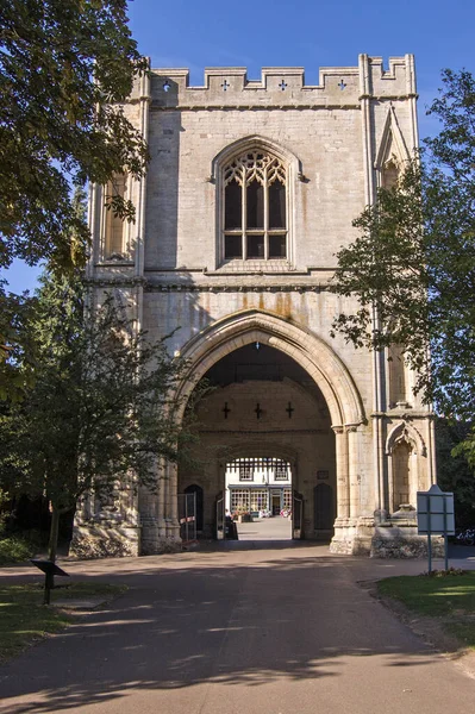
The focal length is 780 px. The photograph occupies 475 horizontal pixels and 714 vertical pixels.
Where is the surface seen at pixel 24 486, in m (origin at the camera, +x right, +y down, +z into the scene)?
(-3.77, 2.28, 13.72)

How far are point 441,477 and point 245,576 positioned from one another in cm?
1369

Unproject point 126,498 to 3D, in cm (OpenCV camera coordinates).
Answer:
(-309, 393, 2164)

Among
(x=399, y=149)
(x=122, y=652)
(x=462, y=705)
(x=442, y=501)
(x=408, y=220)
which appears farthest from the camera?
(x=399, y=149)

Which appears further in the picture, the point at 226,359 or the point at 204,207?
the point at 226,359

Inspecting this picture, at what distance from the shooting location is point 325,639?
28.9 feet

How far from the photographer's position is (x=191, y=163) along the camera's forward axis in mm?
24297

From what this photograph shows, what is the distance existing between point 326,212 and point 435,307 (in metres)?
13.2

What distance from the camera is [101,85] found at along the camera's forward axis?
10156mm

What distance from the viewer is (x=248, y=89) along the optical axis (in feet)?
81.2

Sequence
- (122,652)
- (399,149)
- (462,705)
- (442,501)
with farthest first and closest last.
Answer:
(399,149) > (442,501) > (122,652) > (462,705)

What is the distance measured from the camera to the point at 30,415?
12992 mm

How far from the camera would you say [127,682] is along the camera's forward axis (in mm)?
6730

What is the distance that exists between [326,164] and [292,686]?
19.8 m

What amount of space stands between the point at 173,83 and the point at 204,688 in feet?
71.0

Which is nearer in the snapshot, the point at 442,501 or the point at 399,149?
the point at 442,501

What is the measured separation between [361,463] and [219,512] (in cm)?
927

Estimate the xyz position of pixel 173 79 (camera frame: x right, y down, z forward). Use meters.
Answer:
(-2.06, -8.89, 24.83)

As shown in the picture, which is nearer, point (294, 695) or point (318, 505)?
point (294, 695)

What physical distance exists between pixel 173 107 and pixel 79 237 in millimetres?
15731

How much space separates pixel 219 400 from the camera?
30.5m

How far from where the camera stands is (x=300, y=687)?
21.5ft

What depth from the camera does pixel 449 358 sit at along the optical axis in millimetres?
10445
